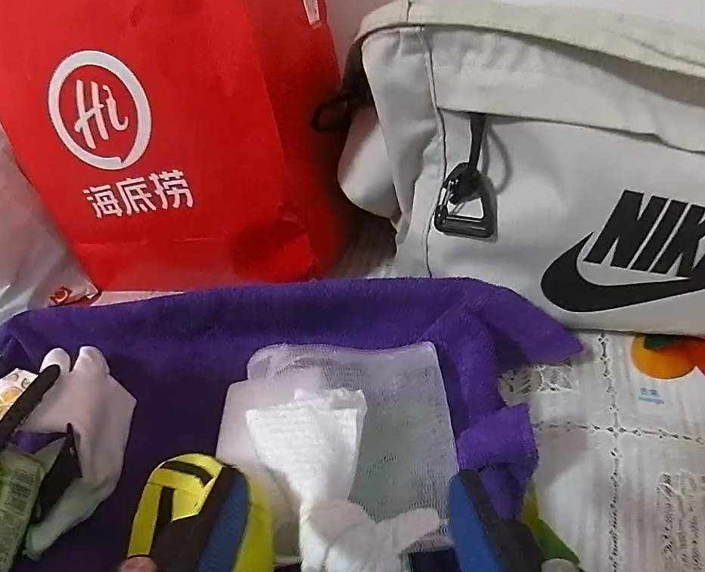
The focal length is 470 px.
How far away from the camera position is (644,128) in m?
0.182

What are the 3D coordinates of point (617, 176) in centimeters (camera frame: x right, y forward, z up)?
(12.5, 19.3, 5.7)

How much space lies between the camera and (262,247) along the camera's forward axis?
0.292 meters

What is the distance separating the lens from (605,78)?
0.603ft

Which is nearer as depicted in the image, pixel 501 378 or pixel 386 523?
pixel 386 523

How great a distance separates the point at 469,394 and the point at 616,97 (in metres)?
0.159

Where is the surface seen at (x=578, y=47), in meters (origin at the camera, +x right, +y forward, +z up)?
(0.105, 0.182, 0.118)

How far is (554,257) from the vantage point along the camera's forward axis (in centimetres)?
22.2

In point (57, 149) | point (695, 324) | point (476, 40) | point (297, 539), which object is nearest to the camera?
point (297, 539)

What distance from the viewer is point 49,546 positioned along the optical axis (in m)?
0.183

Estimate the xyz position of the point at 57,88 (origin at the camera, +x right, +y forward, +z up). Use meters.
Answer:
(-0.184, 0.234, 0.135)

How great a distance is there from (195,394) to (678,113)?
0.305 m

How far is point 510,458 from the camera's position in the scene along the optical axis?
161mm

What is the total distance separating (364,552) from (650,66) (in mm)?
244

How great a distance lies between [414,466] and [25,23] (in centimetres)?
33.3

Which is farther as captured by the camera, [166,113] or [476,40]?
[166,113]

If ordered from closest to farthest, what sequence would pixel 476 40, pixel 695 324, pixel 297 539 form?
pixel 297 539 → pixel 476 40 → pixel 695 324

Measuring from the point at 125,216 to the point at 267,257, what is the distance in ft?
0.357

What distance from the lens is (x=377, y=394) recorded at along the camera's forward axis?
19.8 centimetres

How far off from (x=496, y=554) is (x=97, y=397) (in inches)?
9.22

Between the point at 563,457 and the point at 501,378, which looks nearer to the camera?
the point at 563,457

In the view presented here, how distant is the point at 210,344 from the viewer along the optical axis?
0.283 meters

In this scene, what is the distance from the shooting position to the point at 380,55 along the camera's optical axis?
0.726 ft
